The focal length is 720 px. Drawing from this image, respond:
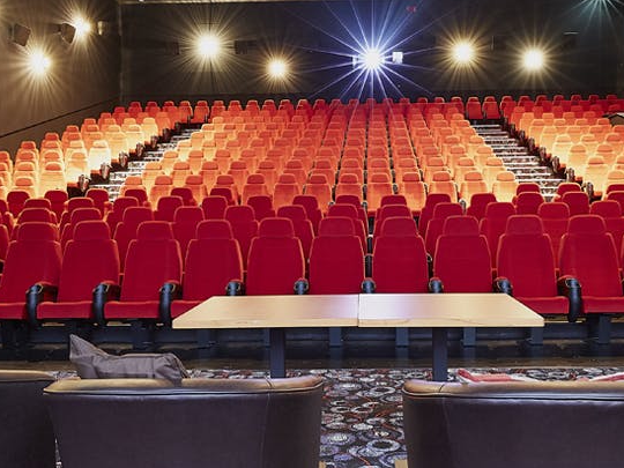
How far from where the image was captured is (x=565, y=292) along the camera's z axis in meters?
3.96

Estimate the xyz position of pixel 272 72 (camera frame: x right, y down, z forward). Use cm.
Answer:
(-76, -328, 1463)

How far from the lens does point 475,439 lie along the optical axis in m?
1.28

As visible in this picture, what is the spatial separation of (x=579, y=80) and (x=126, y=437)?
47.8ft

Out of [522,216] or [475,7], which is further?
[475,7]

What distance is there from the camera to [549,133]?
10.1 metres

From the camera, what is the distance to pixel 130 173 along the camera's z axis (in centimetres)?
1008

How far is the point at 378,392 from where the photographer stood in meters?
3.35

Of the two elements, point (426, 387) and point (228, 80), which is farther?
point (228, 80)

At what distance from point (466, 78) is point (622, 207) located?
953 centimetres

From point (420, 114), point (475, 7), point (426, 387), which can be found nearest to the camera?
point (426, 387)

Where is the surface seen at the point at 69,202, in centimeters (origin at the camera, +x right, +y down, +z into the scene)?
(-201, -26, 615)

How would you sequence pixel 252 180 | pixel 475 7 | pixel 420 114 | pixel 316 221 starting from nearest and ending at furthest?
pixel 316 221, pixel 252 180, pixel 420 114, pixel 475 7

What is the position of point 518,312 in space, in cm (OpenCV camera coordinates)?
(72, 27, 242)

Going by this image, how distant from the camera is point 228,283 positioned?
4.10 m

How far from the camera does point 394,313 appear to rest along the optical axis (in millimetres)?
2443

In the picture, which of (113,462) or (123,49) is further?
(123,49)

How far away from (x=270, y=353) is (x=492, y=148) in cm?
833

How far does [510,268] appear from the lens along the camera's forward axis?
4.11 m

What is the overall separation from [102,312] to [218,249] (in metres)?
0.74

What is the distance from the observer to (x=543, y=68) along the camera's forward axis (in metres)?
14.3

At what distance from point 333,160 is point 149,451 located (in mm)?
7638

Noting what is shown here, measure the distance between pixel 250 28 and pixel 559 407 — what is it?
14.2 m
